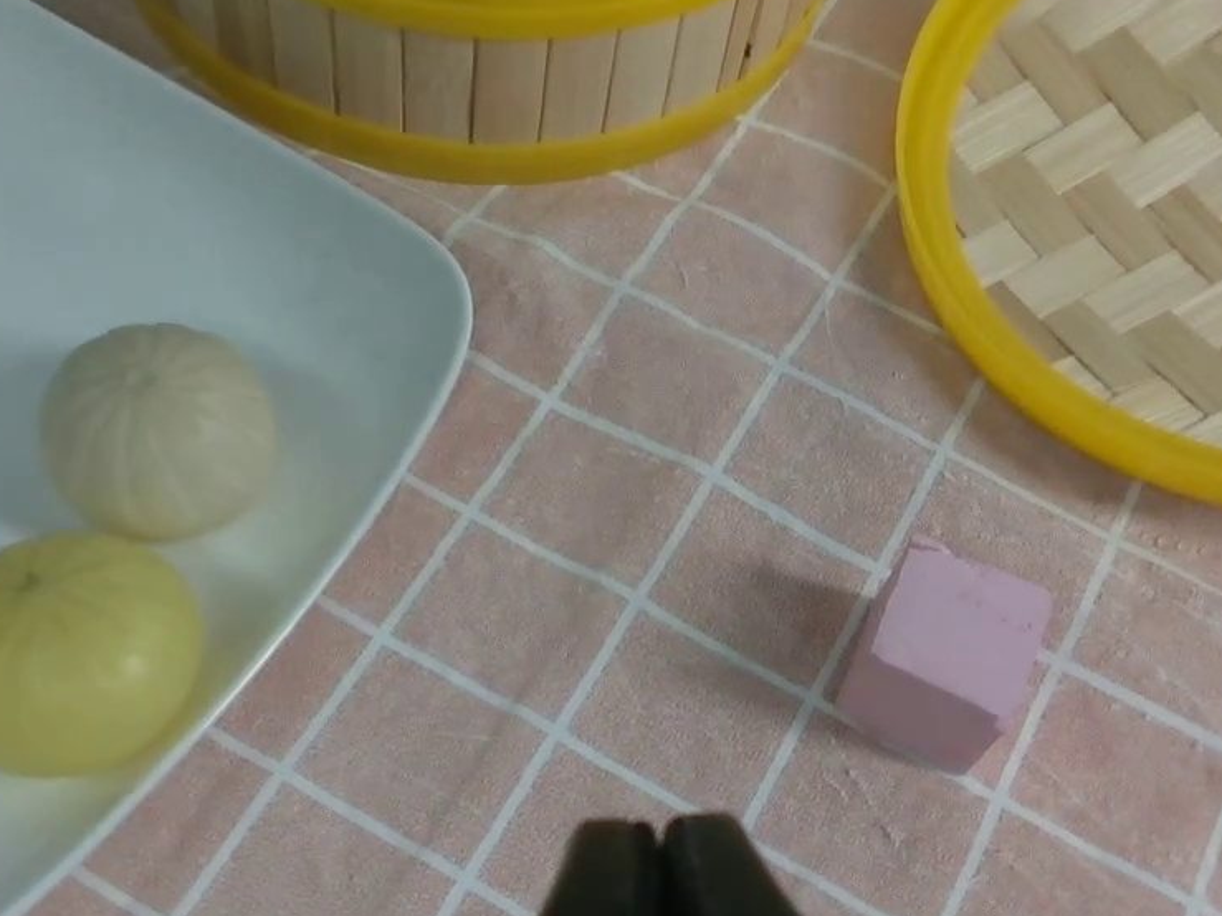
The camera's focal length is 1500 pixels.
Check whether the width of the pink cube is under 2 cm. No
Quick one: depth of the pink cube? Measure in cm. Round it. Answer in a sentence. It's 33 cm away.
